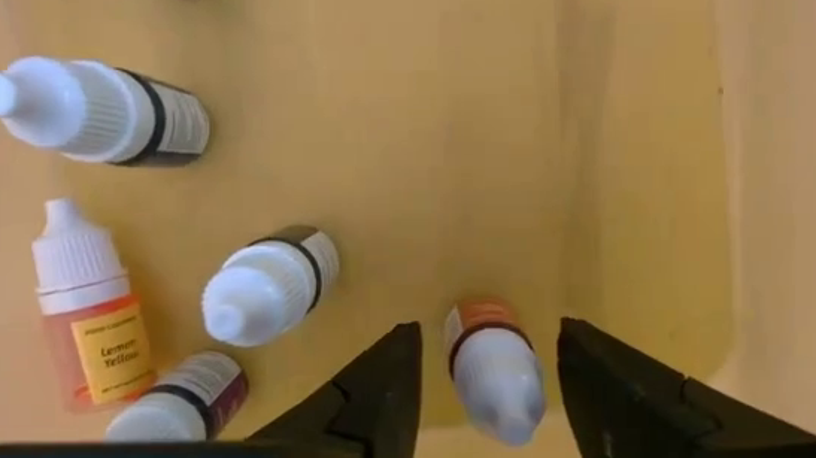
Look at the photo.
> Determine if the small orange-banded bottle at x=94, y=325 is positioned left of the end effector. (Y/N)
Y
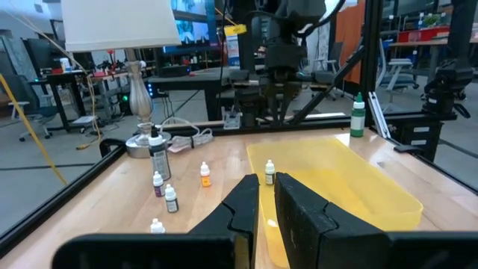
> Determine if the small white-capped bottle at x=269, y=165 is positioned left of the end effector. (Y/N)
N
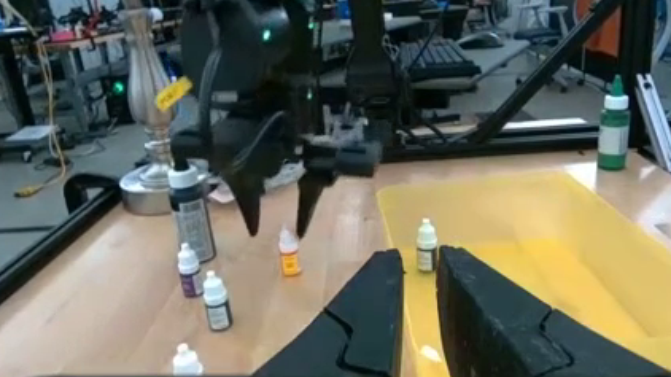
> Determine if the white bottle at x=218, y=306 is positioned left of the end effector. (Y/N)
Y
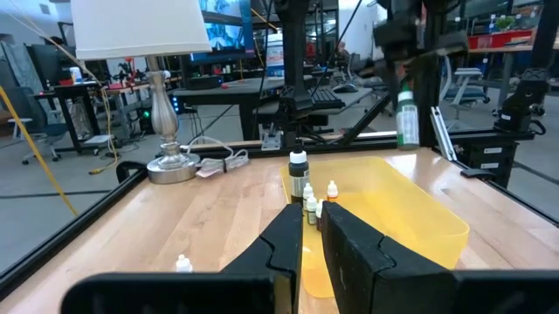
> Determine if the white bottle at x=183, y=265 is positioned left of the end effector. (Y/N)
Y
